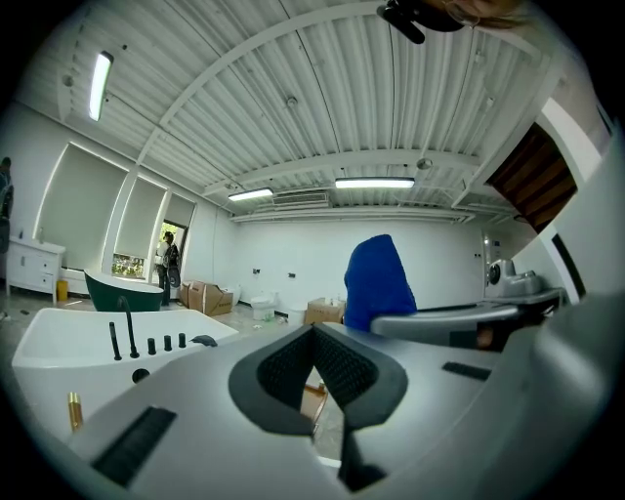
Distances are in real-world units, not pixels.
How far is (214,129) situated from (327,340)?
257.9cm

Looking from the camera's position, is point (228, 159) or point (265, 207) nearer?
point (228, 159)

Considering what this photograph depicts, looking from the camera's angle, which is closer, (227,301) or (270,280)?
(227,301)

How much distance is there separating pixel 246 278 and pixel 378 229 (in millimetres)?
3568

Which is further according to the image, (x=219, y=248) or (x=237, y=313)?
(x=219, y=248)

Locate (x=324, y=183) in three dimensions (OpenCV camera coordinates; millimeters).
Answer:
(239, -1328, 2678)

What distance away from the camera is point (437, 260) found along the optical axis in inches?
100.20

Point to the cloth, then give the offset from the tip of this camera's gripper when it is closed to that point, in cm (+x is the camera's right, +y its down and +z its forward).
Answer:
(376,284), offset (4.1, -2.8, -0.3)

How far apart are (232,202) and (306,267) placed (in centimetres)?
267.7

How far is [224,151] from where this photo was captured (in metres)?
1.889

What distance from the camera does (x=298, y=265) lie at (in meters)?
3.460

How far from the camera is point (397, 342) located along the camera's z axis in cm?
6.3

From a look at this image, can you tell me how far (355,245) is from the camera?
3.129 metres

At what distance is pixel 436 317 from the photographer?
6.7 centimetres

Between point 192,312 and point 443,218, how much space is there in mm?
4488

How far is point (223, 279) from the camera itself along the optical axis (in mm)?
3747

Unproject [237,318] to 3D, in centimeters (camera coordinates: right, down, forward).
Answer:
(-151.9, 137.1, 266.9)

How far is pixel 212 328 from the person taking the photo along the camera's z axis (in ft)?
3.238
